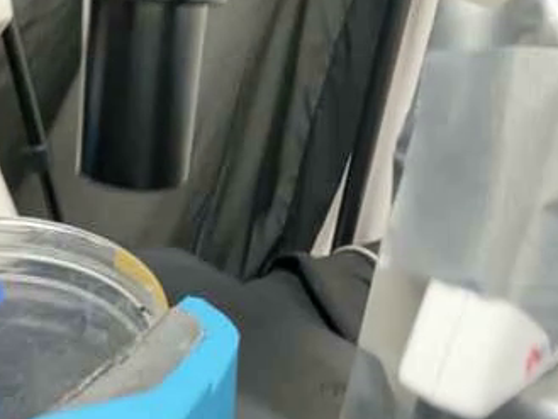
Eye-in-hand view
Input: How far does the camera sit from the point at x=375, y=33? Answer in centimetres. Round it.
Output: That's 117 centimetres.
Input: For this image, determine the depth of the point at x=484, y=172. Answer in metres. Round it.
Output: It's about 0.16 metres away.
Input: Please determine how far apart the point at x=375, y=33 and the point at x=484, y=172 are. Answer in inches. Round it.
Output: 41 inches or so.
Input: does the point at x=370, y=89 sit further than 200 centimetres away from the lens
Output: nope
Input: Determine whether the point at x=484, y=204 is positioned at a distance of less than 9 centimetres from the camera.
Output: nope
